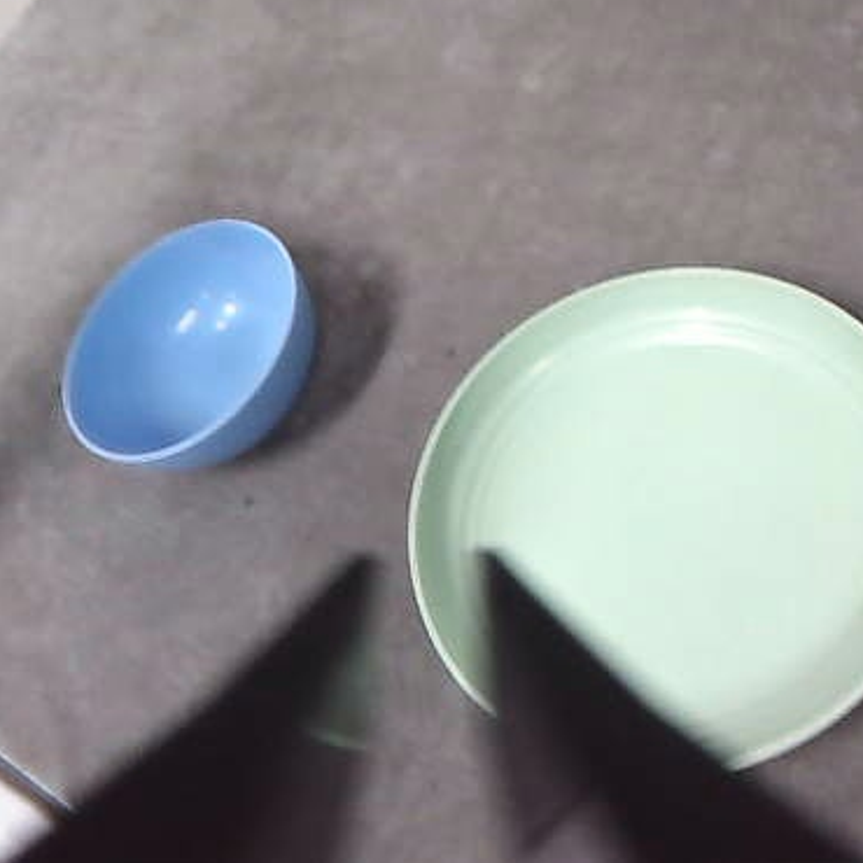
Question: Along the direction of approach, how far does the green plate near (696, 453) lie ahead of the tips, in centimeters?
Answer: Approximately 26.7 cm.

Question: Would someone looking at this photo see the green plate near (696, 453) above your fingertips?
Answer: Yes.

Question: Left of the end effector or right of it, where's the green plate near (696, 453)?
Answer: It's right for the green plate near (696, 453).

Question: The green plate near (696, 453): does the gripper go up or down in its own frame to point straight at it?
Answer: It's down in the gripper's frame.

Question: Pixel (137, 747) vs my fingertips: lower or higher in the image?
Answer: In the image, pixel (137, 747) appears lower than the fingertips.

